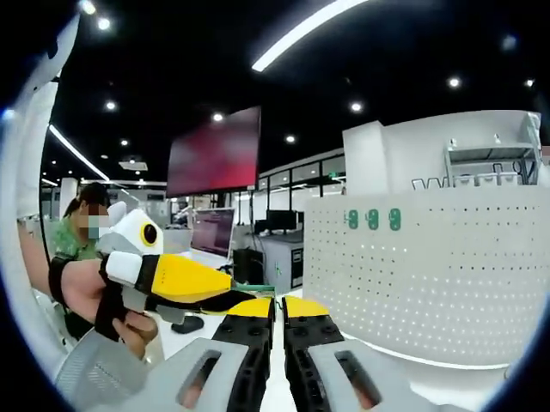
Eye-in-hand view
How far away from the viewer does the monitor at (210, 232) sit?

84.3 centimetres.

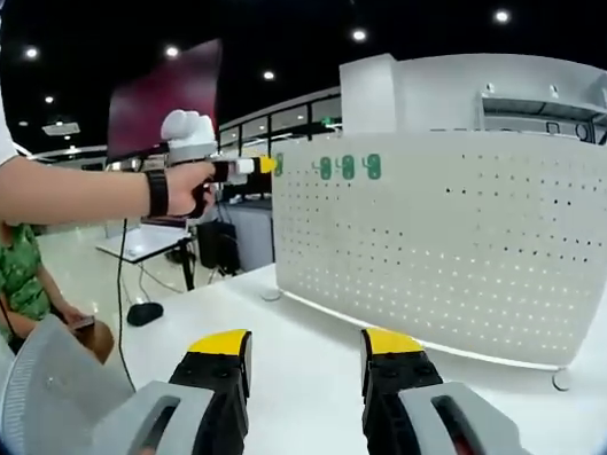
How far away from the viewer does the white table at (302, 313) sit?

52.4 centimetres.

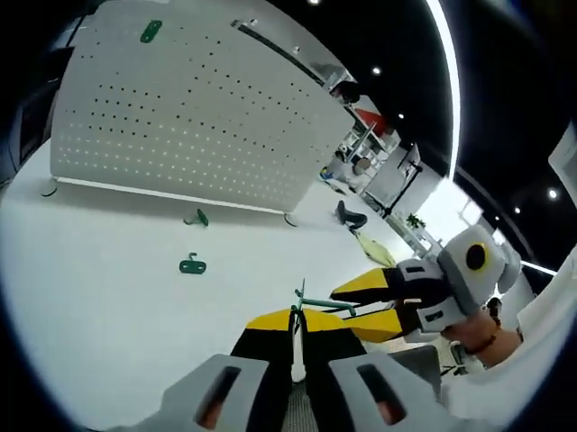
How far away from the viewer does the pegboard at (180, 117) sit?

26.5 centimetres.

